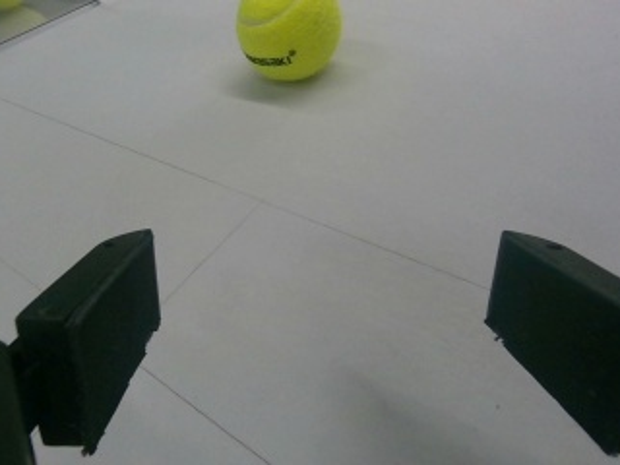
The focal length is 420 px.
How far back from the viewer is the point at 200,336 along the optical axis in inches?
6.21

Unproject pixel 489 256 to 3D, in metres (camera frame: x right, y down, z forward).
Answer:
(0.072, 0.010, 0.174)

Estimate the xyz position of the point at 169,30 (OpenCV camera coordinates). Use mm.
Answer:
(-126, -182, 369)

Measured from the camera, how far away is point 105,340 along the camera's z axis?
0.243 feet

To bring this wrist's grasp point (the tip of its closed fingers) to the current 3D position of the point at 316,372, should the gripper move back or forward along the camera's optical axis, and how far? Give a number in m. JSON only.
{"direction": "forward", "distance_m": 0.033}

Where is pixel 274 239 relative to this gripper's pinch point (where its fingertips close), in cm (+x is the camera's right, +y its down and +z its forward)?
(-1.8, -0.6, 7.6)

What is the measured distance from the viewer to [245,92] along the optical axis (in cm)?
28.1

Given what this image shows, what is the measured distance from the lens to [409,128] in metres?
0.238

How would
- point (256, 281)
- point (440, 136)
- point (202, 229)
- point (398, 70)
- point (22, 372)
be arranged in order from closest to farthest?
point (22, 372)
point (256, 281)
point (202, 229)
point (440, 136)
point (398, 70)

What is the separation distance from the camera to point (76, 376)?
0.065m

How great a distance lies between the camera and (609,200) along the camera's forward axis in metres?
0.189

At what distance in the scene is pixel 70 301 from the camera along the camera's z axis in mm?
69

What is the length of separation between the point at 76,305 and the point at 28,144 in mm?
251

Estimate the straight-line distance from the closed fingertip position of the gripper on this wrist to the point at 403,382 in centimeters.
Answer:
5.8

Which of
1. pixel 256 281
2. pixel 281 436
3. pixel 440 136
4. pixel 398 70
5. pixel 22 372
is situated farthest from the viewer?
pixel 398 70

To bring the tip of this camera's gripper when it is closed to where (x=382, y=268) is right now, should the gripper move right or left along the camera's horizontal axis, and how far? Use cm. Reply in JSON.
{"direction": "right", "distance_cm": 2.8}

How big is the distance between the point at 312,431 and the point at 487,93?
0.711 feet

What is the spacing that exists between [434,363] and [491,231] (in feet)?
0.222

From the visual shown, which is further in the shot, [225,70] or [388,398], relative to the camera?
[225,70]

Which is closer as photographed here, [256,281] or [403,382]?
[403,382]

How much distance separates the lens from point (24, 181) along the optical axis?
234mm

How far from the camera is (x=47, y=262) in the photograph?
0.623 feet

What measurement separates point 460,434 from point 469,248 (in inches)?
2.97

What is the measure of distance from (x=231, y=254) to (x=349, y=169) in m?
0.077

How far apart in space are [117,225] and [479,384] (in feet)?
0.564

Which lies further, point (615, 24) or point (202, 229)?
point (615, 24)

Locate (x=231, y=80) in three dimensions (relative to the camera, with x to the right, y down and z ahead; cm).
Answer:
(-5.6, -10.8, 29.4)
